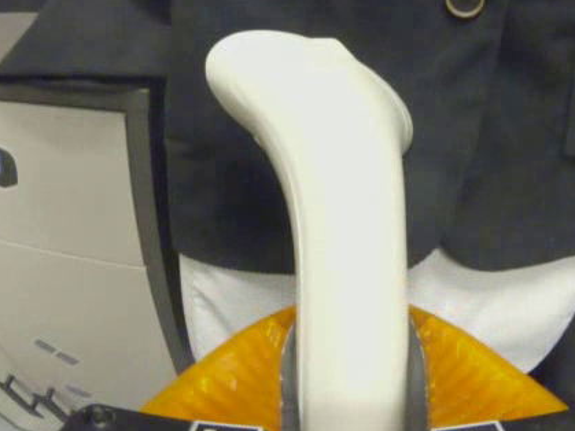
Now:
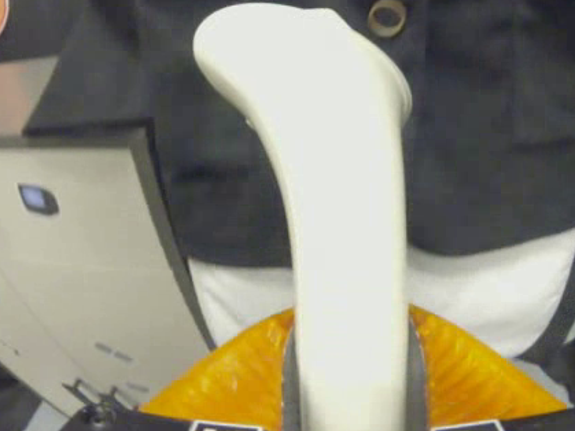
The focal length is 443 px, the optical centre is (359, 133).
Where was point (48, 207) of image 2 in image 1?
[4, 174]
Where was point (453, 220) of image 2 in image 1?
[494, 229]
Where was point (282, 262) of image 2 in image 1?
[278, 265]
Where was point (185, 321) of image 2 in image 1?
[151, 324]
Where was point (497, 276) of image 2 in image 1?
[520, 293]
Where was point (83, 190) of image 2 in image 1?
[52, 157]
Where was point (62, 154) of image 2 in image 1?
[34, 111]
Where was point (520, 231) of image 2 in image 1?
[552, 246]
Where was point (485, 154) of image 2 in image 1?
[533, 161]
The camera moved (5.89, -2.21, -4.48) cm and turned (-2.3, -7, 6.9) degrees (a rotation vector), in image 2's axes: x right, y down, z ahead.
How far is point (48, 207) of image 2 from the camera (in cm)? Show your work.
Same point in image 1: (4, 174)
Lens distortion: too large to triangulate
Depth ≈ 32.6 cm
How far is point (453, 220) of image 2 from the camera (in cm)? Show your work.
Same point in image 1: (494, 229)
Lens distortion: too large to triangulate
Depth ≈ 31.6 cm
